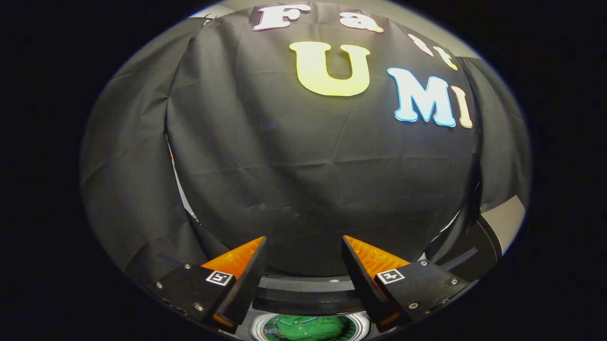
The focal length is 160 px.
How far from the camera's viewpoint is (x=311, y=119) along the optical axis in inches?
19.55

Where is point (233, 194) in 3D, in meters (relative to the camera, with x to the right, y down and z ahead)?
(-0.277, 0.078, 0.527)

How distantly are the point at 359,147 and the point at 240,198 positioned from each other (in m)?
0.494

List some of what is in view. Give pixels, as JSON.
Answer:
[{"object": "green clothes", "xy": [308, 327]}, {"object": "washing machine drum", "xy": [256, 327]}]

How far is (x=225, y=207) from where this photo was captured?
1.733 ft

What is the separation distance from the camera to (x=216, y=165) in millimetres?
475

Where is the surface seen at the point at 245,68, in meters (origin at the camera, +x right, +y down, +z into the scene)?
(-0.220, -0.438, 0.385)

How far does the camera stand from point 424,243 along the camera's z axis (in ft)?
2.350

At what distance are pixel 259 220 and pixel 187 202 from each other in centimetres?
31.0

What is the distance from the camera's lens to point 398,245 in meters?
0.715

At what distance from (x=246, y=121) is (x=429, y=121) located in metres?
0.750

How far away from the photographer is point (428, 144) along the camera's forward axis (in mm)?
528

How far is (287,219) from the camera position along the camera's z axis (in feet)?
1.978

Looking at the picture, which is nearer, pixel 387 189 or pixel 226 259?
pixel 226 259

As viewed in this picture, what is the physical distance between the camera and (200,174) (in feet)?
1.505

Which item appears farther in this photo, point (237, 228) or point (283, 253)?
point (283, 253)

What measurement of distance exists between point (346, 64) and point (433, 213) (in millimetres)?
950

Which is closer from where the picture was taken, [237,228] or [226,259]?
[226,259]
